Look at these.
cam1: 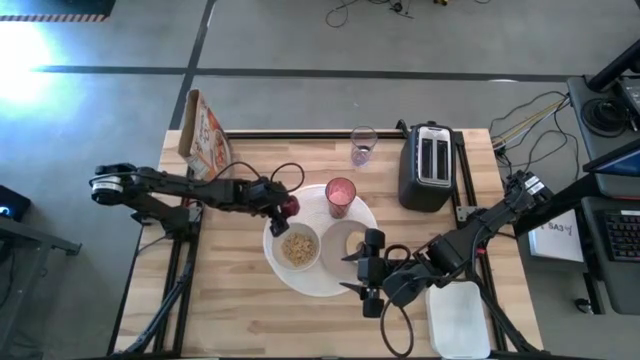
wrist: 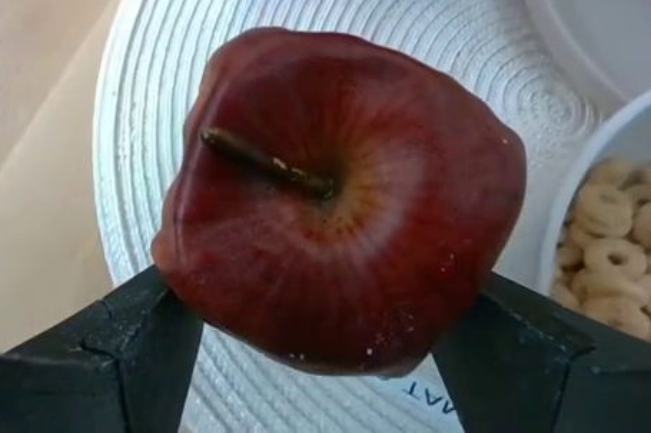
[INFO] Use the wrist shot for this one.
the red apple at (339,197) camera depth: 69 mm
